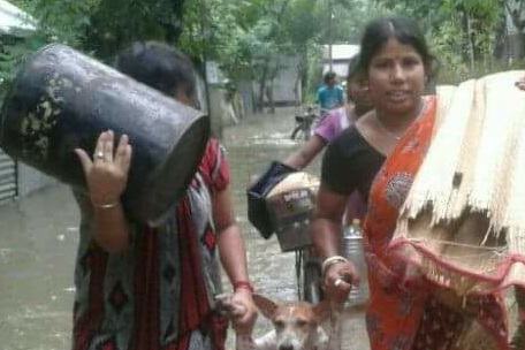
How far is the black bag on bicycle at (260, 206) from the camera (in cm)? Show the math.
Edge pixels: (286, 163), (261, 237)
Actual size ≈ 35.7 cm
Size in pixels = √((286 - 261)² + (237 - 163)²) = 78 px
Focal length ≈ 1030 px
Distance from the camera = focal length × actual size / size in pixels = 1030 × 35.7 / 78 = 471.4 cm
